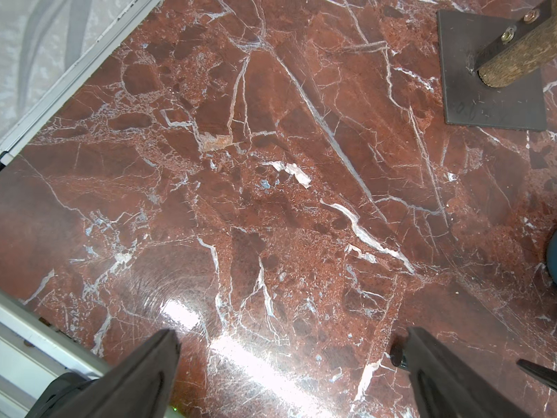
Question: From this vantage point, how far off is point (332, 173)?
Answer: 25.4 centimetres.

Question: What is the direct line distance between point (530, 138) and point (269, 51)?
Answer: 34.2 centimetres.

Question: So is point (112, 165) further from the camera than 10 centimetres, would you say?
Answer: Yes.

